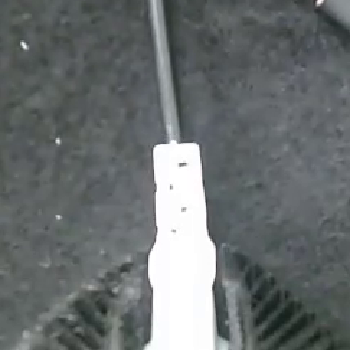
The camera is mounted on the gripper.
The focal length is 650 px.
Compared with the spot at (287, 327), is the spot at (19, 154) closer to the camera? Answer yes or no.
No.

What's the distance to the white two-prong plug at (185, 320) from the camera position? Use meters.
0.117

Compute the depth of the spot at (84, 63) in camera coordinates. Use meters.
0.121

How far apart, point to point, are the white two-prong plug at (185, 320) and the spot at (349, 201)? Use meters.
0.039

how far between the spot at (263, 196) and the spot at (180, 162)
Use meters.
0.018

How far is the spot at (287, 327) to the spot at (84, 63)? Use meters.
0.059

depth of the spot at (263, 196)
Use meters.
0.125

